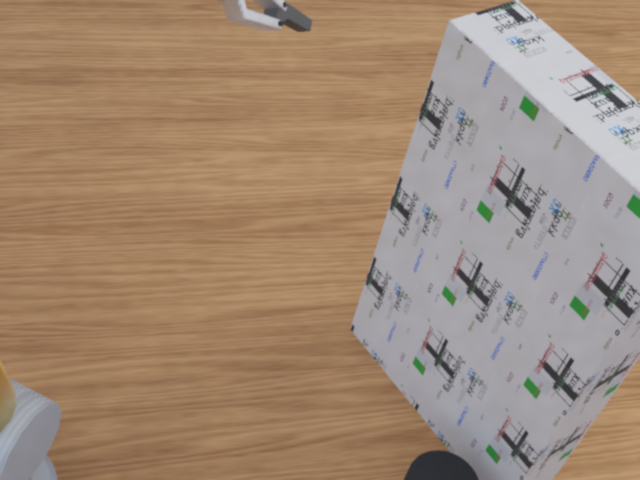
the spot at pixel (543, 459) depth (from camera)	25.9 in
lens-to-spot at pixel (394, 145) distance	37.2 in
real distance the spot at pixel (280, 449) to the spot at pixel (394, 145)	13.9 in
